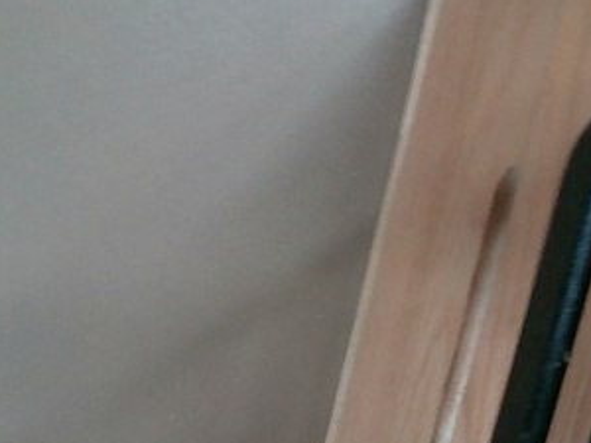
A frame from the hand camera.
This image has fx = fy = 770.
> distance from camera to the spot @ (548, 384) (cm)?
15.8 cm
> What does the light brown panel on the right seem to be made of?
It seems to be made of wood or a wood-look laminate.
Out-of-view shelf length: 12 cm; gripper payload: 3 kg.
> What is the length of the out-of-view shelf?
12 cm
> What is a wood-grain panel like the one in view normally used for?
Making furniture or doors
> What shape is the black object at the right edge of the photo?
Long and straight, with a rounded end
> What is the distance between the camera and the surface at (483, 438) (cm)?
24.8 cm
